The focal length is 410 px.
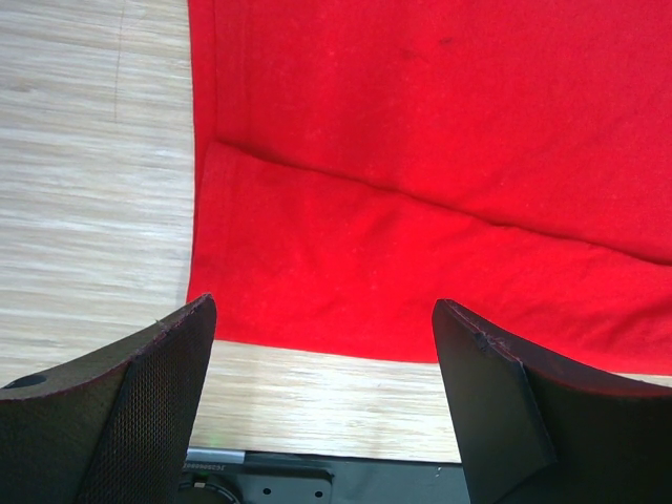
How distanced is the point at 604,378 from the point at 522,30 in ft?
0.745

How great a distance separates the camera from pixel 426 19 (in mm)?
230

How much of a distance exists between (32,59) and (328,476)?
340 mm

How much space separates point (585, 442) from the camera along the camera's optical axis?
0.205ft

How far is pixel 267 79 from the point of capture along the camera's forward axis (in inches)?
9.27

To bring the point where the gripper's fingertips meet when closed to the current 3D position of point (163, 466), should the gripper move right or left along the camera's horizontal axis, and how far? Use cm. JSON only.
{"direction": "left", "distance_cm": 3.9}

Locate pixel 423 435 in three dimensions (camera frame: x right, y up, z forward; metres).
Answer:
(0.067, -0.140, 0.317)

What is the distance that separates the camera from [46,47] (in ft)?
0.742

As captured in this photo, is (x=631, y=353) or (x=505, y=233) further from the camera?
(x=631, y=353)

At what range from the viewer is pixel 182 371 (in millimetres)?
112

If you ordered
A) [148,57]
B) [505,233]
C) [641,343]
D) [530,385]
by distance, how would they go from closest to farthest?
[530,385]
[148,57]
[505,233]
[641,343]

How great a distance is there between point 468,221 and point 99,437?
0.238m

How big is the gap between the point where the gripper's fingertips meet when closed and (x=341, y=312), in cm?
13.2

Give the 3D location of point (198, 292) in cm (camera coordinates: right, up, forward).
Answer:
(-9.1, -2.5, 27.2)

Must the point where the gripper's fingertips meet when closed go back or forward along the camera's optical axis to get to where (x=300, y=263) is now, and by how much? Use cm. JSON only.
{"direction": "forward", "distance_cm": 11.9}

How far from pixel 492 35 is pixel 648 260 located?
18.5 cm

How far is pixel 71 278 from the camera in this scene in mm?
266

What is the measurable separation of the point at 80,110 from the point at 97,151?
24 millimetres

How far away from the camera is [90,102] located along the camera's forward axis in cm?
23.5

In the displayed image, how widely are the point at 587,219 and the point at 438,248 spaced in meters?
0.101

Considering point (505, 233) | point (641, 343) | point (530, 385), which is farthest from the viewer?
point (641, 343)

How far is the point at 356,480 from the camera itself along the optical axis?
0.325m

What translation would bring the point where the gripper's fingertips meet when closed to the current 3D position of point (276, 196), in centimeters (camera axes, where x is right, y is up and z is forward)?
(-3.4, 5.4, 10.6)

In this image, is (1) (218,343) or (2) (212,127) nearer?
(2) (212,127)

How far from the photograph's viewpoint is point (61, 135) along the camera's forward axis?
0.787 ft

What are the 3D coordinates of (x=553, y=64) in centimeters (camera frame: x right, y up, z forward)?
(12.8, 11.2, 24.0)

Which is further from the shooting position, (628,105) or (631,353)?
(631,353)
